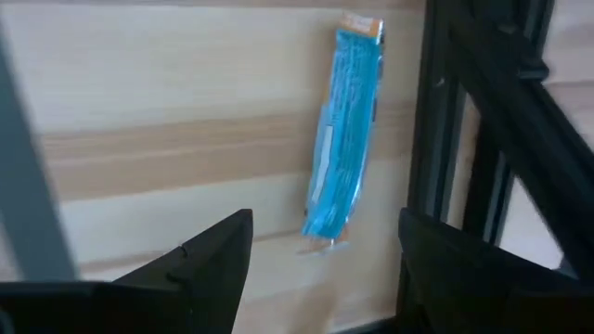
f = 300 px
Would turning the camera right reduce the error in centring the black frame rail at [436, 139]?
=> Yes.
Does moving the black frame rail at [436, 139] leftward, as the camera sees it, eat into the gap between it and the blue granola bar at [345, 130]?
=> Yes.
